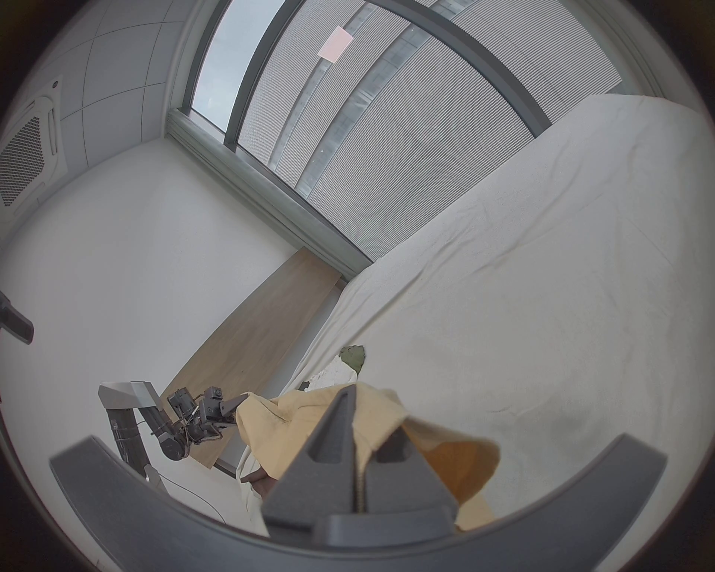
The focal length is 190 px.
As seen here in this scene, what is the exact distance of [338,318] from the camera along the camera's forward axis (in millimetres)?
1059

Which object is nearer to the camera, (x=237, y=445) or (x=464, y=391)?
(x=464, y=391)

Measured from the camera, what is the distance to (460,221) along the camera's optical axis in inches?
26.07

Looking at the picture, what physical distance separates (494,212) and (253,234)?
1.52 metres

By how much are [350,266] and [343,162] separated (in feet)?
2.38

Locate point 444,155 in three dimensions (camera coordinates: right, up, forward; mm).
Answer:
(482, 721, 878)

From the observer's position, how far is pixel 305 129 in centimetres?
103.7

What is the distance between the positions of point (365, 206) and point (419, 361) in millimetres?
1135

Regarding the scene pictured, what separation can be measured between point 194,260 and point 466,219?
1494 millimetres

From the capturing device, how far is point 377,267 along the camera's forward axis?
3.842ft

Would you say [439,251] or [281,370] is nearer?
[439,251]

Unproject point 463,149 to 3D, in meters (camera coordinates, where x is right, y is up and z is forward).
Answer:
(0.571, 0.736, 0.818)

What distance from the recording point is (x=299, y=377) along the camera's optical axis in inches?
33.25

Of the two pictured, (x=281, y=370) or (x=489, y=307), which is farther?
(x=281, y=370)

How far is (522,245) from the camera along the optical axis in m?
0.32

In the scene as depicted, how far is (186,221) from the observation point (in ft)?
3.49

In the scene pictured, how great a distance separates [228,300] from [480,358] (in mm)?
1256

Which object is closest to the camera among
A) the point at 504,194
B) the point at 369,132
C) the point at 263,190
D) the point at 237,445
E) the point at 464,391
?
the point at 464,391

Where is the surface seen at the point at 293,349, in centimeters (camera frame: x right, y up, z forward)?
(-38.0, -37.7, 110.2)

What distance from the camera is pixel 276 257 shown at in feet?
4.62

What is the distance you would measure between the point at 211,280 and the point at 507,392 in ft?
4.58

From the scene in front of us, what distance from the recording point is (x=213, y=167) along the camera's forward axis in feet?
3.92

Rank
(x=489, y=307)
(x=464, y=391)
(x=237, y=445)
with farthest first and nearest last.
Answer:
(x=237, y=445) → (x=489, y=307) → (x=464, y=391)
